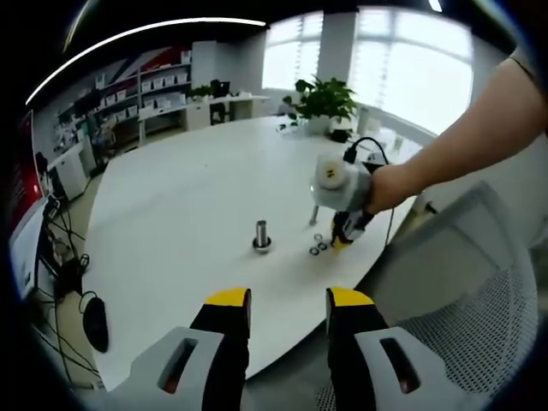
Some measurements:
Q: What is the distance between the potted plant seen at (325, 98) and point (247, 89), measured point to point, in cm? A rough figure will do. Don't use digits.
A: four hundred thirty-six centimetres
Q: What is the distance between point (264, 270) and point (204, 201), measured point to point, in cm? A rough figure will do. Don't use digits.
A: twenty-five centimetres
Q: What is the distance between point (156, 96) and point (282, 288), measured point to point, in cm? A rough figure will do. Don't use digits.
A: five hundred seventy-five centimetres
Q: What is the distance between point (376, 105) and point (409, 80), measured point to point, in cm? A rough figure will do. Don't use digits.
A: sixty-six centimetres
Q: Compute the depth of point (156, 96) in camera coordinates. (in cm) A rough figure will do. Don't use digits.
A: three hundred thirty-four centimetres
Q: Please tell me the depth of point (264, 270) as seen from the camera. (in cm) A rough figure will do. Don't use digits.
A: thirty-one centimetres
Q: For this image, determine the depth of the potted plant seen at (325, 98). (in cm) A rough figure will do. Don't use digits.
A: eighty-one centimetres
